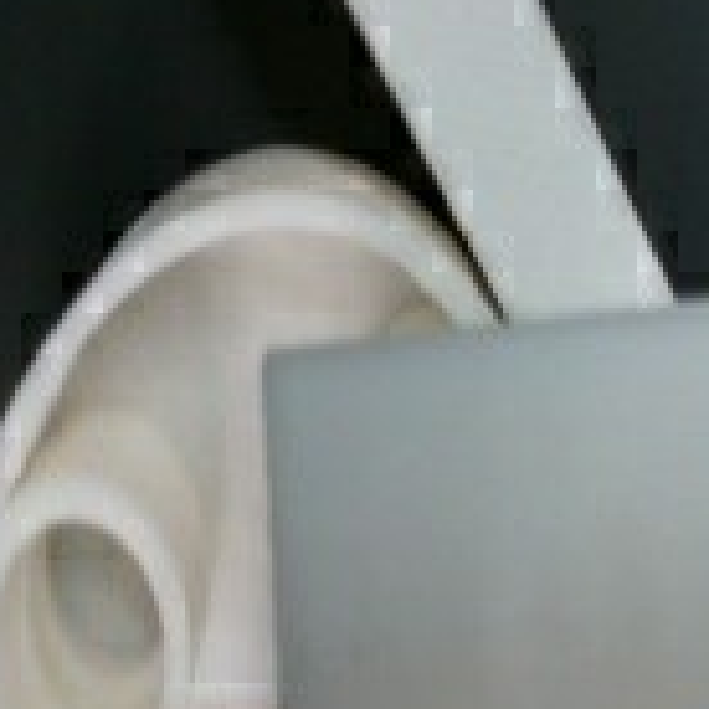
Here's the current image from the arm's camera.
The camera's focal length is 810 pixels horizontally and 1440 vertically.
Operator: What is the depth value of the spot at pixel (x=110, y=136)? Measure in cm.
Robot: Roughly 14 cm from the viewpoint.
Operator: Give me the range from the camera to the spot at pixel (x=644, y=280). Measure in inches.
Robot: Its depth is about 5 in.
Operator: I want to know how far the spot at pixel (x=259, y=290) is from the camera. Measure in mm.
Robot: The spot at pixel (x=259, y=290) sits about 136 mm away.
